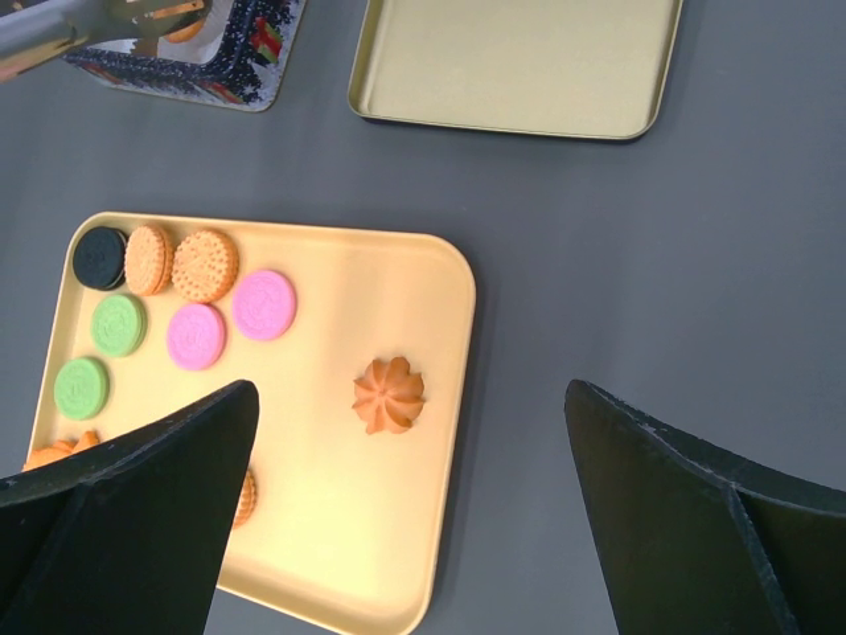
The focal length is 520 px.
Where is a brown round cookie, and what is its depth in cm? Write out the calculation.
Location: (206, 254)
Edges: (204, 230), (204, 302)
Size in the image = 302 - 230 = 72 px
Physical size ~ 4.7 cm
Depth = focal length * physical size / size in the image = 520 * 4.7 / 72 = 33.9 cm
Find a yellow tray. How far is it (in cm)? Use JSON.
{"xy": [336, 549], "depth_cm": 29.5}
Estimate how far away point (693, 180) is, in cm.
25.7
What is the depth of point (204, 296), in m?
0.330
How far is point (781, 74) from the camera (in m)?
0.249
